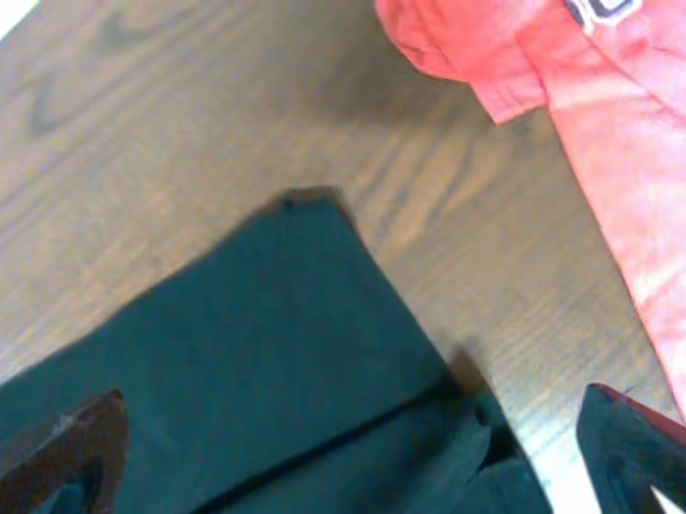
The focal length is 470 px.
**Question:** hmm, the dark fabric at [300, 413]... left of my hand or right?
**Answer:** Going by the photo, left.

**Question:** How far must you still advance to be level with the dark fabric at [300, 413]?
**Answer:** Around 0.161 metres forward.

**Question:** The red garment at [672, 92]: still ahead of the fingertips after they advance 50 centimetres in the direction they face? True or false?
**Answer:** False.

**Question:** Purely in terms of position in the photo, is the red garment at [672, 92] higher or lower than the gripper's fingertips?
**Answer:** The red garment at [672, 92] is higher in the photo.

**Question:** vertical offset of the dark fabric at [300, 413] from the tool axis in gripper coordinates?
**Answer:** It's 0.149 metres down in the gripper's frame.

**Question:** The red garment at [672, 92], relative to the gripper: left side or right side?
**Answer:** Right, judging by the image.

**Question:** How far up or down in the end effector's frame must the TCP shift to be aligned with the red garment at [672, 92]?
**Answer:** It's 0.047 metres up in the gripper's frame.

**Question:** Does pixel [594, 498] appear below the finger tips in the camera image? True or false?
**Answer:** True.

